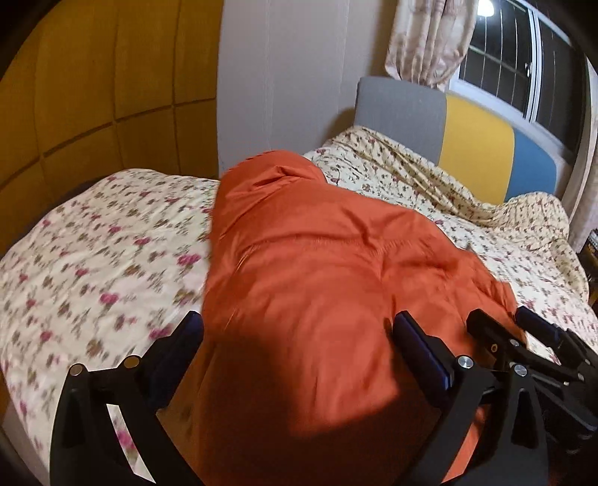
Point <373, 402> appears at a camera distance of 7.6 cm.
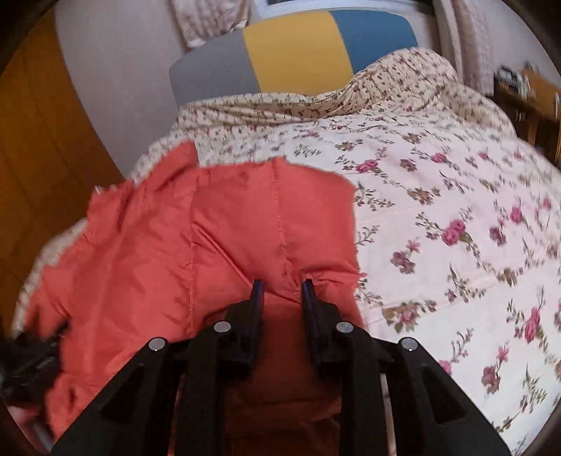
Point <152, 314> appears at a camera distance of 10.9 cm.
